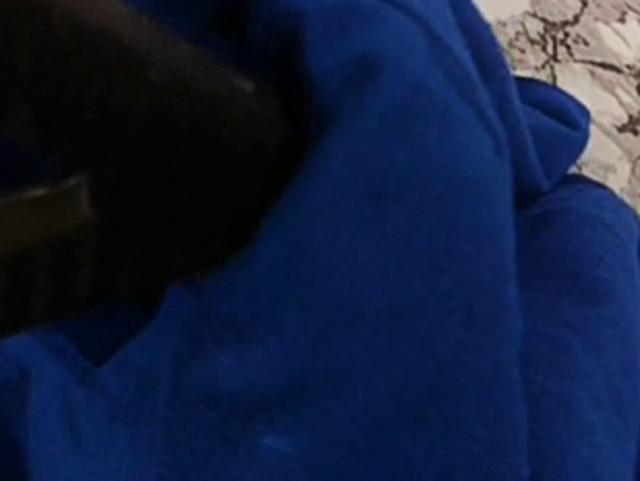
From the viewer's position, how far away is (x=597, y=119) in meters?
0.199

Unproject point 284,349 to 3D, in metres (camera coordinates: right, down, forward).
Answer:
(-0.004, 0.011, 0.073)

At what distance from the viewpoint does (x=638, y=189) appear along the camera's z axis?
0.189 m

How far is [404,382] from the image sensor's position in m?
0.073

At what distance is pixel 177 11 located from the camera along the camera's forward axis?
0.076m

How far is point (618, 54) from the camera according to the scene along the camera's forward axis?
0.676 ft

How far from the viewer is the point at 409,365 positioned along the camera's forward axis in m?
0.074

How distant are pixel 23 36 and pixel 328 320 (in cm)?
4.3

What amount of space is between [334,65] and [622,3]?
0.592 ft

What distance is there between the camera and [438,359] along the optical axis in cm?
7.4

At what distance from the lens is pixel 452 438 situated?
0.237 ft

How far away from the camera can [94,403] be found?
18.7 cm

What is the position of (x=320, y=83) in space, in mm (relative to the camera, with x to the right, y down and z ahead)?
(0, -16, 73)

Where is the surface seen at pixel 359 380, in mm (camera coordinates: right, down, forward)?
(4, 14, 73)
